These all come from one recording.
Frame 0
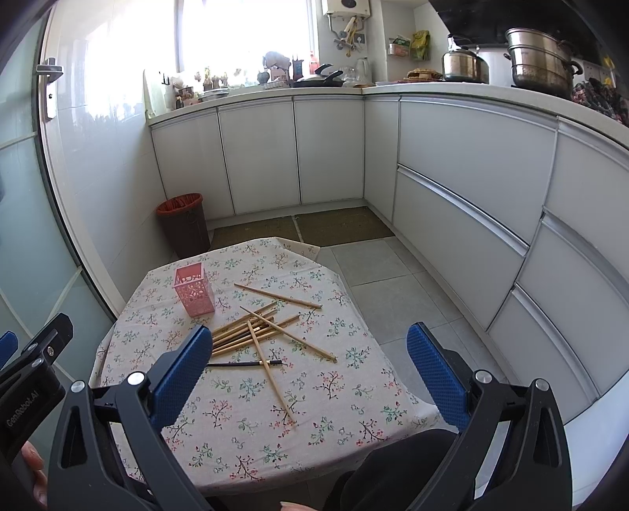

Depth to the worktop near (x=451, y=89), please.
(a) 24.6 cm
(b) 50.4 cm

(b) 50.4 cm

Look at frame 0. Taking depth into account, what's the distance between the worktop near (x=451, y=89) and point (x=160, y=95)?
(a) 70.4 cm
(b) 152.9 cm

(b) 152.9 cm

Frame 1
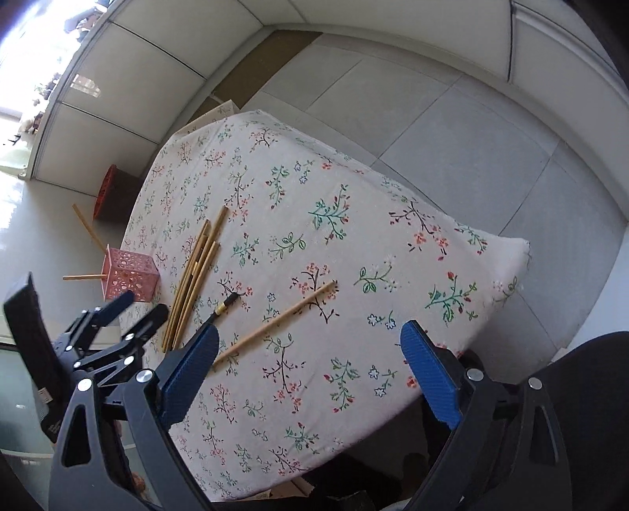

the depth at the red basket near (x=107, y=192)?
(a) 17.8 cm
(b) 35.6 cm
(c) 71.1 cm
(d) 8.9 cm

(c) 71.1 cm

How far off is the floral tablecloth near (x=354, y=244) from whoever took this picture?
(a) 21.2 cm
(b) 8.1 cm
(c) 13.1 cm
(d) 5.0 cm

(a) 21.2 cm

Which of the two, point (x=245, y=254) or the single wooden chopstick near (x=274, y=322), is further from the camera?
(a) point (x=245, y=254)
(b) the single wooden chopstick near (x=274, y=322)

(a) point (x=245, y=254)

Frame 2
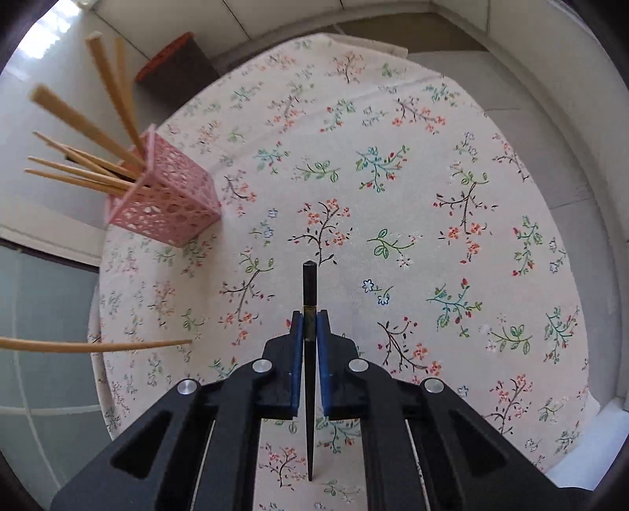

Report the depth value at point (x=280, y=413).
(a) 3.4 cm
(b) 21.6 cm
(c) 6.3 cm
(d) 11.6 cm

(c) 6.3 cm

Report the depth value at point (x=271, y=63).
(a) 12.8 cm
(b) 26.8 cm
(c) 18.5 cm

(b) 26.8 cm

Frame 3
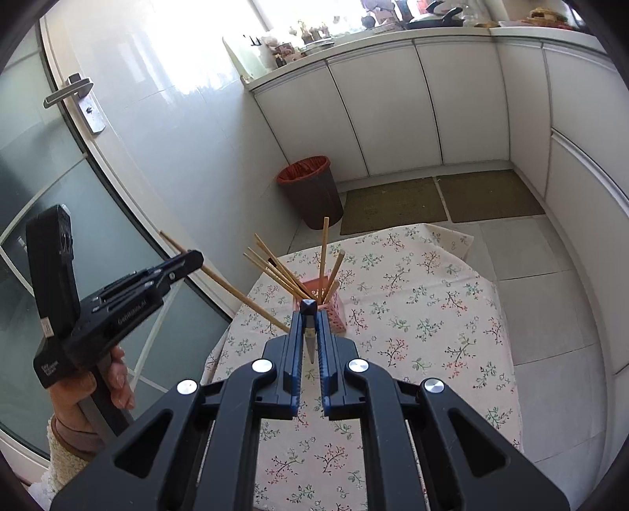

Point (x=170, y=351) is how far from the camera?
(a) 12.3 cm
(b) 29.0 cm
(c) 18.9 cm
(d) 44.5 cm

(d) 44.5 cm

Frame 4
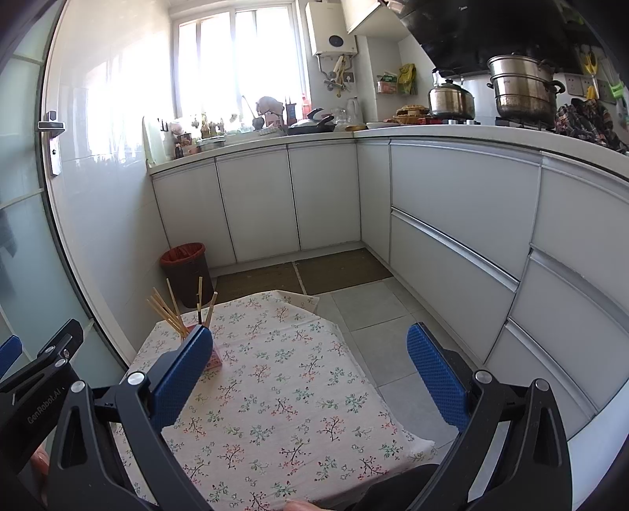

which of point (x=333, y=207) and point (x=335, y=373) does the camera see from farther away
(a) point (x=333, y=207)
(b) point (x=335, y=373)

(a) point (x=333, y=207)

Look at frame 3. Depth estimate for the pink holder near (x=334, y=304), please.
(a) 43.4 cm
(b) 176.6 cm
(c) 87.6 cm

(a) 43.4 cm

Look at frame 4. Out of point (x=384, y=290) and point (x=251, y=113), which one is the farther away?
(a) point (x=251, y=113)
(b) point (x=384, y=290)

(a) point (x=251, y=113)

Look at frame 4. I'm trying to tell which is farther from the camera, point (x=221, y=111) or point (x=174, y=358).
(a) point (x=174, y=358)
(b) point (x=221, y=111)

(b) point (x=221, y=111)

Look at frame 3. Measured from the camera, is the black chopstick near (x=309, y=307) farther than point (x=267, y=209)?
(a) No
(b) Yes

(a) No

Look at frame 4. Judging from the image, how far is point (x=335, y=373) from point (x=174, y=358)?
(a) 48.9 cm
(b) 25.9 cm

(a) 48.9 cm

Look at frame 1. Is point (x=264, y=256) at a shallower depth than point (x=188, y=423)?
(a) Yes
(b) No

(a) Yes

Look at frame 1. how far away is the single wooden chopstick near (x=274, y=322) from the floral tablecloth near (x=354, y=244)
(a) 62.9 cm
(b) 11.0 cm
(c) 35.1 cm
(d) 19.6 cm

(b) 11.0 cm

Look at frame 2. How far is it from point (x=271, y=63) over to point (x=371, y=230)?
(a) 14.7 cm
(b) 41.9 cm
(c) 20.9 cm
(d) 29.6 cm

(d) 29.6 cm

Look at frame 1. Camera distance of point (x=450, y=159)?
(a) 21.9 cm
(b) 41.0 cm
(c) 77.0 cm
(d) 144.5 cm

(b) 41.0 cm

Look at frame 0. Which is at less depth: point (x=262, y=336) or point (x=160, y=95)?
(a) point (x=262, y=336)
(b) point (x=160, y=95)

(a) point (x=262, y=336)

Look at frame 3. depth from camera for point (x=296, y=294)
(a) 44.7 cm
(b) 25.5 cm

(a) 44.7 cm

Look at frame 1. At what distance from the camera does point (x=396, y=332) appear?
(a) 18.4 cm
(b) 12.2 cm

(a) 18.4 cm

